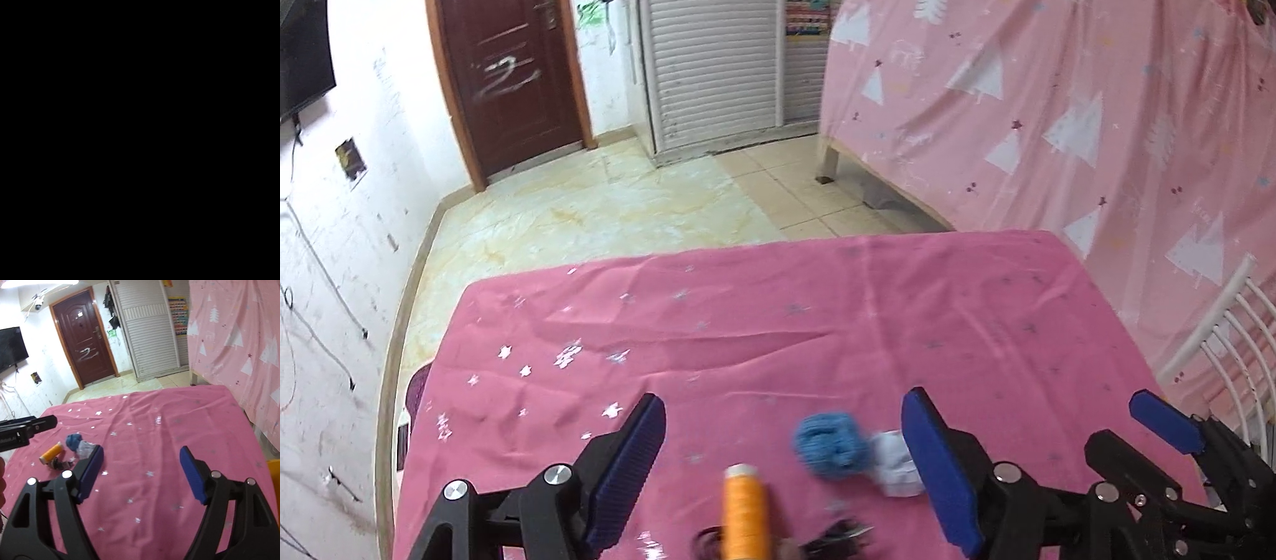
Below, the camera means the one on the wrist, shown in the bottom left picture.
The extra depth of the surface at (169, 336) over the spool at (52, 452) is 155 cm.
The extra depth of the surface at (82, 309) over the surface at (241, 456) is 152 cm.
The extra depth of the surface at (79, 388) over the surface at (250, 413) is 189 cm.
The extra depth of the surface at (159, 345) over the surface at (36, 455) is 159 cm.
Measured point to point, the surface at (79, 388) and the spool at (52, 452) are 279 cm apart.
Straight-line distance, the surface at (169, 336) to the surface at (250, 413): 165 cm.
